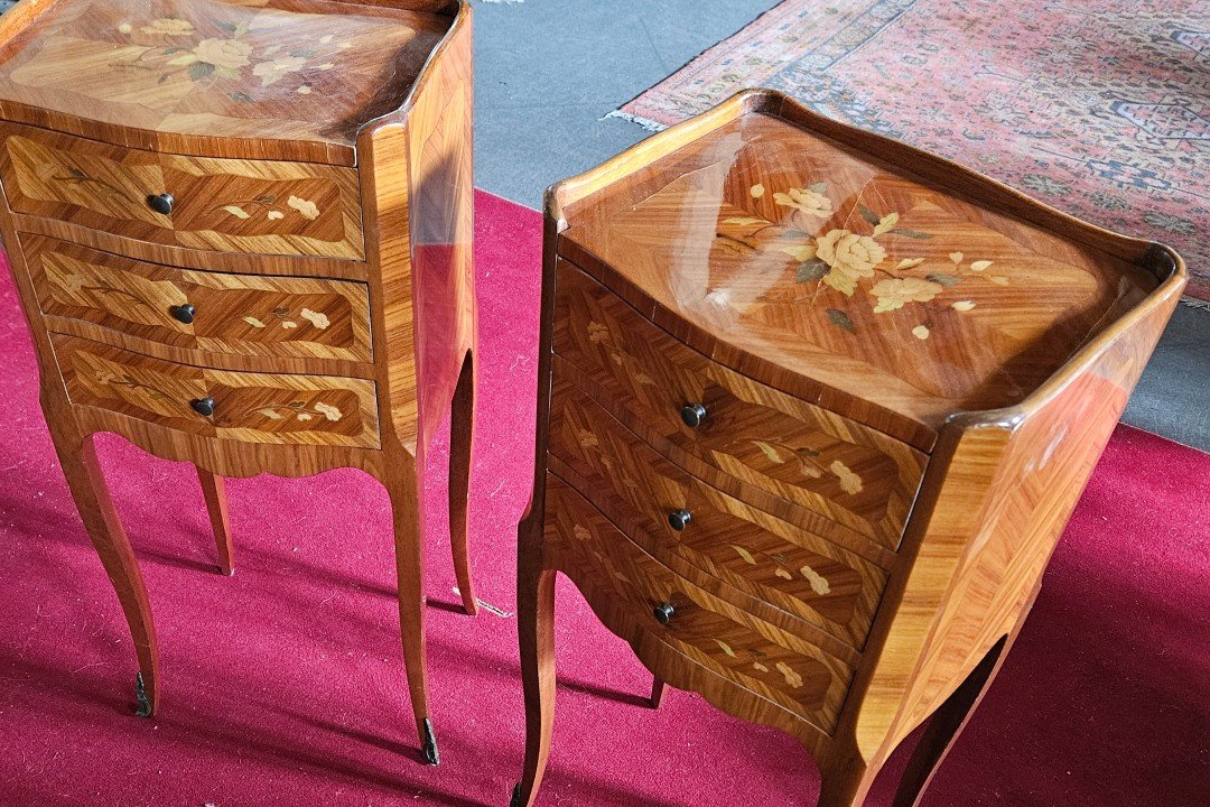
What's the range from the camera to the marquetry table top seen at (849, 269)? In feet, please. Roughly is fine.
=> 4
